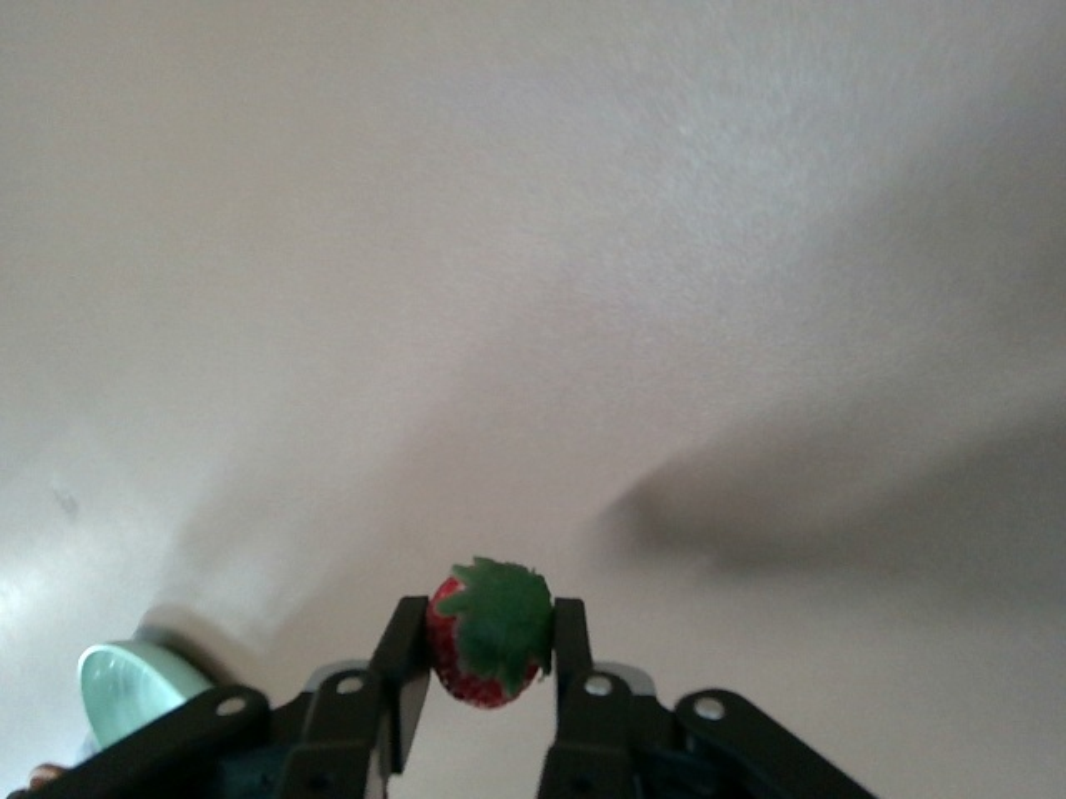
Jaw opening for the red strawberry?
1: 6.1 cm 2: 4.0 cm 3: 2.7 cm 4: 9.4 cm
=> 3: 2.7 cm
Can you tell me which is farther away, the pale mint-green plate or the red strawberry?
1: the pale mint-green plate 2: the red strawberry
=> 1: the pale mint-green plate
